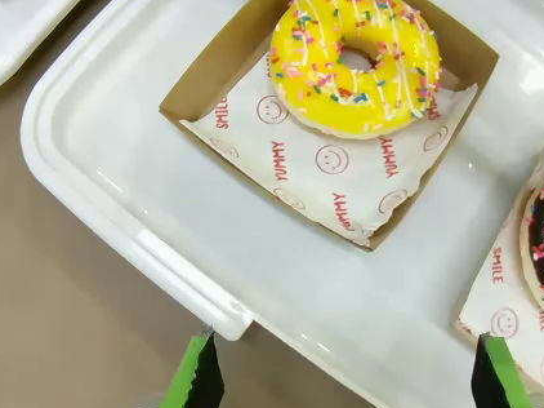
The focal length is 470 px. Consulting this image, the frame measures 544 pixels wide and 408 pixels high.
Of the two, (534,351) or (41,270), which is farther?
(41,270)

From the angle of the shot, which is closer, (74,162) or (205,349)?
(205,349)

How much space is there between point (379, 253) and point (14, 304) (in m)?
0.214

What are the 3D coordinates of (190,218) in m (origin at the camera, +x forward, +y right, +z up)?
(0.247, -0.044, -0.008)

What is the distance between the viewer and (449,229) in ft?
0.808

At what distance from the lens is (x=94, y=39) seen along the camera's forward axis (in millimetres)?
248

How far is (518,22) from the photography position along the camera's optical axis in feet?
0.888

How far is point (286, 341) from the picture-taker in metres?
0.219

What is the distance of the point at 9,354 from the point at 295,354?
0.171 meters

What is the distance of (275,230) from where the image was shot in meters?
0.247

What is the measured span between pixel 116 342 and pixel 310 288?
111 mm

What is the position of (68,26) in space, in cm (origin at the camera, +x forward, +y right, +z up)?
(27.8, -13.8, 11.7)

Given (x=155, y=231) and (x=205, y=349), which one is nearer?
(x=205, y=349)

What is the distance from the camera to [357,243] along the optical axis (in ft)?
0.732

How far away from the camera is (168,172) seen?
0.252m

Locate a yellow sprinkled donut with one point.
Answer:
[356, 60]

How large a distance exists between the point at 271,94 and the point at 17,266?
181mm

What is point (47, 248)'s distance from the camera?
0.827 feet
